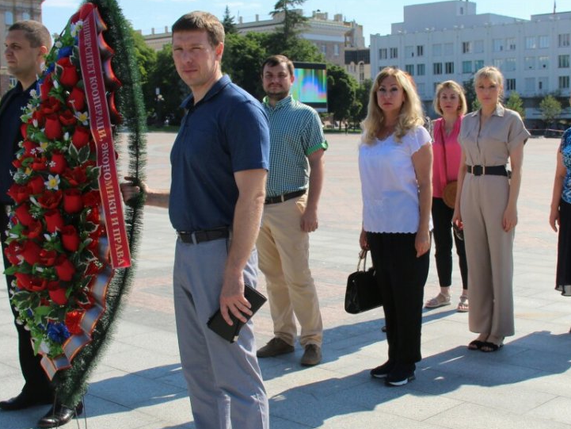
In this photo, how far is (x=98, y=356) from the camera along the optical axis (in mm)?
3703

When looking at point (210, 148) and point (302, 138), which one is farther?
point (302, 138)

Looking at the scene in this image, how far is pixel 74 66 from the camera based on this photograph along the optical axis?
3.55m

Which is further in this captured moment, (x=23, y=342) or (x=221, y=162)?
(x=23, y=342)

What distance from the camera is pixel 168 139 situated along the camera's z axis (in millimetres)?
52002

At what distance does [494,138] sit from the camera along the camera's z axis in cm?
576

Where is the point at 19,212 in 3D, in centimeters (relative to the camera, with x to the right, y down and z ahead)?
(-118, -1, 369)

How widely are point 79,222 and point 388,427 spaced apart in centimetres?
190

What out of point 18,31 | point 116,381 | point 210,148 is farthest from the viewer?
point 116,381

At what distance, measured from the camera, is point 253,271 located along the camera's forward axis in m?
3.38

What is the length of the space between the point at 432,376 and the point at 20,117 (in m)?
2.90

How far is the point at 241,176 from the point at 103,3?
3.56 feet

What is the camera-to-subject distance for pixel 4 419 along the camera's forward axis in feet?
14.8

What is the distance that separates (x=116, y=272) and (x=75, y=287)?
7.4 inches

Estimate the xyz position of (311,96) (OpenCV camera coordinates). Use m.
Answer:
(1.20, -5.39, 37.17)

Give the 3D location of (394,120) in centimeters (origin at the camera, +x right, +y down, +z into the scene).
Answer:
(68, -58, 501)

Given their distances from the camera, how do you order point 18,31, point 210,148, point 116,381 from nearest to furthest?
point 210,148
point 18,31
point 116,381

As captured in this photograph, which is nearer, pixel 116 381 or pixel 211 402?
pixel 211 402

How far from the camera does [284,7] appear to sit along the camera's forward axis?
80385mm

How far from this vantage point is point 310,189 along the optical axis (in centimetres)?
543

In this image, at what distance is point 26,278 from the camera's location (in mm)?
3667

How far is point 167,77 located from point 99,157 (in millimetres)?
78420

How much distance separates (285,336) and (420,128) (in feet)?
6.04
